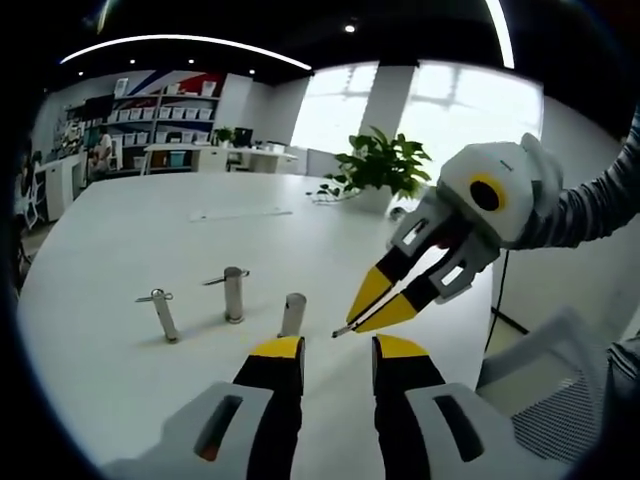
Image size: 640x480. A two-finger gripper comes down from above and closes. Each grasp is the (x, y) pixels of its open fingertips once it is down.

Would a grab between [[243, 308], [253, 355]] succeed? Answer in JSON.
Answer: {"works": false, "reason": "misses"}

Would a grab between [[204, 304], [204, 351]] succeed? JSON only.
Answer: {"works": false, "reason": "finger_hits_object"}

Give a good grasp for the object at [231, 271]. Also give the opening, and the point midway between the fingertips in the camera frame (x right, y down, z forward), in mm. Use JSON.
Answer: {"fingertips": [[203, 288], [259, 303]], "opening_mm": 66, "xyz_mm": [-110, 54, 201]}

